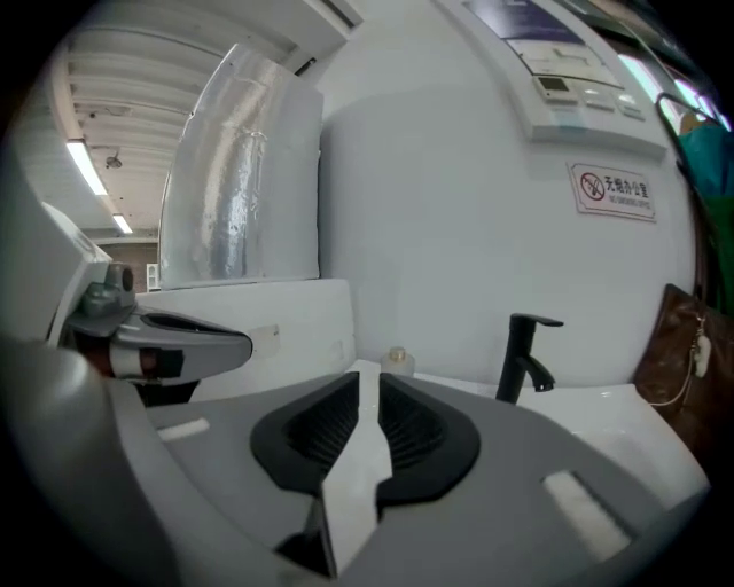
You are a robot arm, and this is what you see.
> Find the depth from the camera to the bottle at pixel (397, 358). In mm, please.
314 mm
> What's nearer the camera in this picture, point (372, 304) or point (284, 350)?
point (284, 350)
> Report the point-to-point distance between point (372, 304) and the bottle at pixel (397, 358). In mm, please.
165 mm
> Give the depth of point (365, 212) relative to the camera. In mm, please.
434 mm
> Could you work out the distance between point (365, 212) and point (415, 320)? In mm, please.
303 mm
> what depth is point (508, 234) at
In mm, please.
278 mm
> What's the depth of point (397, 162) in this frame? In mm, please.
378 mm
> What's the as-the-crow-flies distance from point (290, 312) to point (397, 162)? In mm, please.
436 mm
